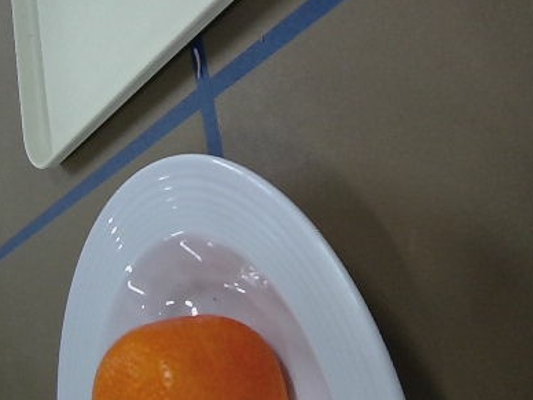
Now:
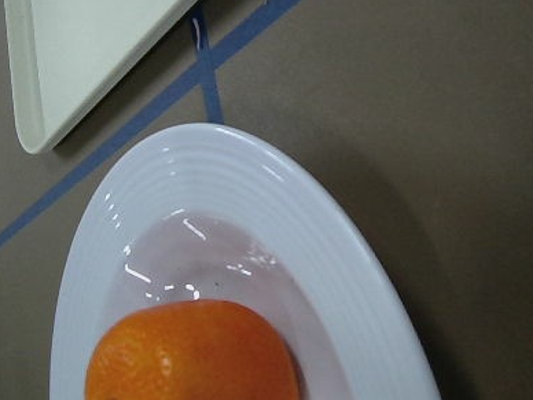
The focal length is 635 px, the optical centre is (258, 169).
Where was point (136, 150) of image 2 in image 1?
[140, 175]
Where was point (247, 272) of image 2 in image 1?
[242, 290]
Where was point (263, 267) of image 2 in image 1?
[256, 286]
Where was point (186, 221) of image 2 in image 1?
[183, 243]
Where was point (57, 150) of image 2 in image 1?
[63, 165]
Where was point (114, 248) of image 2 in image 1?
[117, 266]
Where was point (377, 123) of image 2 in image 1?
[361, 157]
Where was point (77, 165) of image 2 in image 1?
[83, 180]
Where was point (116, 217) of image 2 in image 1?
[118, 239]
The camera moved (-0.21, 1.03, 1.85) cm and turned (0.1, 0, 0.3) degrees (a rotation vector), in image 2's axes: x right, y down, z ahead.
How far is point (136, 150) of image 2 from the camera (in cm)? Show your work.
In image 1: (140, 175)
Lens distortion: small
Corrected for the turn = (140, 175) rotated by (-0.1, 0, -0.3) degrees = (140, 177)
Shift in y = 177 − 150 = 27 px
Pixels from centre = 177 − 169 = 8 px
Depth = (focal length × move down − pixels from centre × move ahead) / shift = (635 × 1.03 − 8 × 1.85) / 27 = (654.05 − 14.8) / 27 = 639.25 / 27 = 23.7 cm
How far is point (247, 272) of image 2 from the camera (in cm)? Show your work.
In image 1: (242, 290)
Lens distortion: small
Corrected for the turn = (242, 290) rotated by (-0.1, 0, -0.3) degrees = (243, 291)
Shift in y = 291 − 272 = 19 px
Pixels from centre = 291 − 169 = 122 px
Depth = (focal length × move down − pixels from centre × move ahead) / shift = (635 × 1.03 − 122 × 1.85) / 19 = (654.05 − 225.7) / 19 = 428.35 / 19 = 22.5 cm
